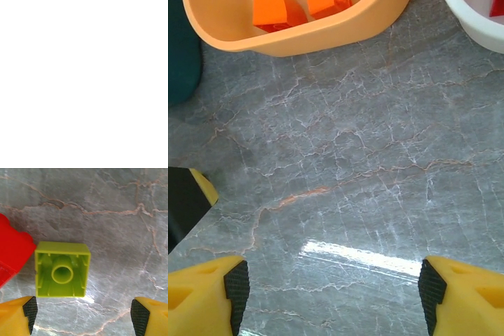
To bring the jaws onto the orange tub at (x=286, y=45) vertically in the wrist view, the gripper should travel 6.5 cm up.
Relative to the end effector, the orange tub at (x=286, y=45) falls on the left.
